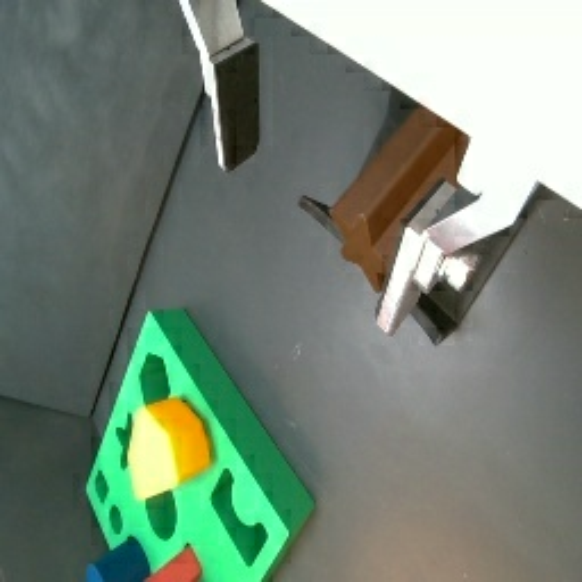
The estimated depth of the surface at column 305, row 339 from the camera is 346 mm.
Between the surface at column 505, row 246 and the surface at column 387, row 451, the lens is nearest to the surface at column 505, row 246.
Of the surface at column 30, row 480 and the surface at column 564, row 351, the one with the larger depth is the surface at column 30, row 480.
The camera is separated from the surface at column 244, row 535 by 344 mm.
